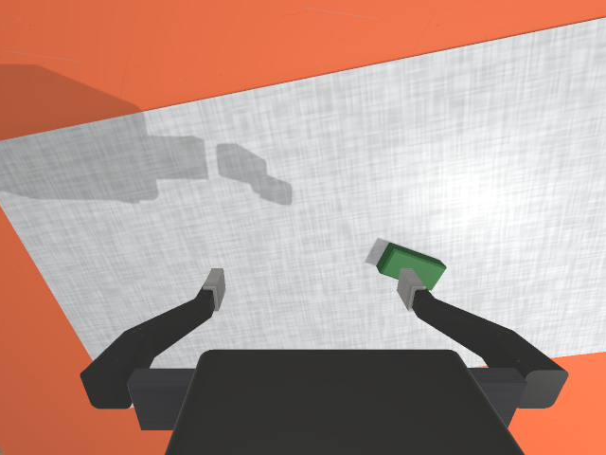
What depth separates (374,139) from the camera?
19.4cm

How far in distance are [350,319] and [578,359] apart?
0.702ft

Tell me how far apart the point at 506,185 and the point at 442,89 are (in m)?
0.082

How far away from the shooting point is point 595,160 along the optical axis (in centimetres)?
20.3

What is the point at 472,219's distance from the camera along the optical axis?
218mm

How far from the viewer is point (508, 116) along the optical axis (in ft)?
0.626

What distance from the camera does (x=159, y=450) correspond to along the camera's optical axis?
0.319 metres

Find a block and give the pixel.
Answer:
(413, 260)

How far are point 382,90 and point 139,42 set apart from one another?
148 millimetres

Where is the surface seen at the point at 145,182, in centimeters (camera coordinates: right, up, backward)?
(-11.0, 3.1, -20.1)

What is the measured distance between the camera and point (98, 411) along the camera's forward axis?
293 mm

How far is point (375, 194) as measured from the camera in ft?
0.685

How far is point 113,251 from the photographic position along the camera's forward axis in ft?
0.726

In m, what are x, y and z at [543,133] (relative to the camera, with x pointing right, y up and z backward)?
(0.154, 0.061, -0.196)

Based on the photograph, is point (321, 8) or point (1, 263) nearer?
point (321, 8)

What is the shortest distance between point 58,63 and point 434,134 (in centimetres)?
23.8
